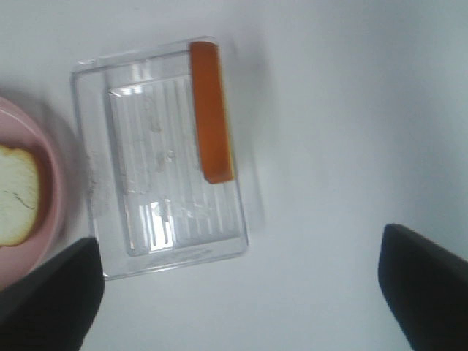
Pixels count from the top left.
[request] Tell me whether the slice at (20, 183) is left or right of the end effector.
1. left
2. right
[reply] 1. left
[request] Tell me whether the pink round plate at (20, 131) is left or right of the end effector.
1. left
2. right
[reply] 1. left
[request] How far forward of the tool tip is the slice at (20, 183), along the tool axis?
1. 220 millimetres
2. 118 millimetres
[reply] 1. 220 millimetres
